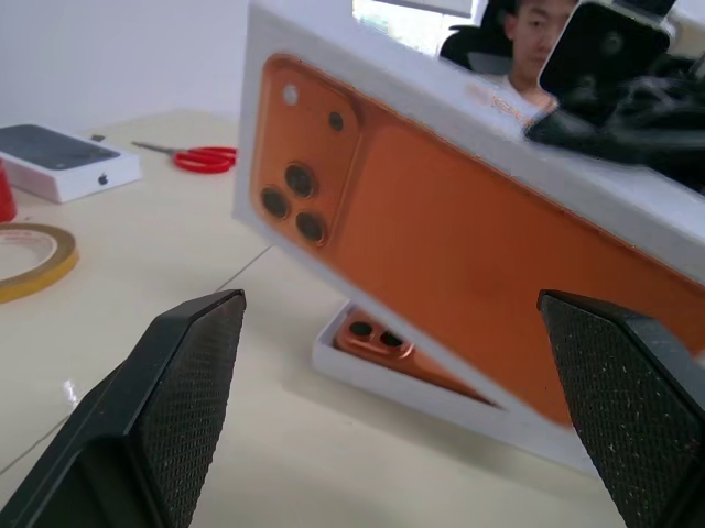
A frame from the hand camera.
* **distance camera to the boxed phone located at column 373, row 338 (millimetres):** 252
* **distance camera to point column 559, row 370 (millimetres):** 95
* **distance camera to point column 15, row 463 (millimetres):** 193
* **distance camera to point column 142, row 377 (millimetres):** 63
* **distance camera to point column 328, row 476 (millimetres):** 199
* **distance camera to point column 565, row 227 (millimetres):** 129
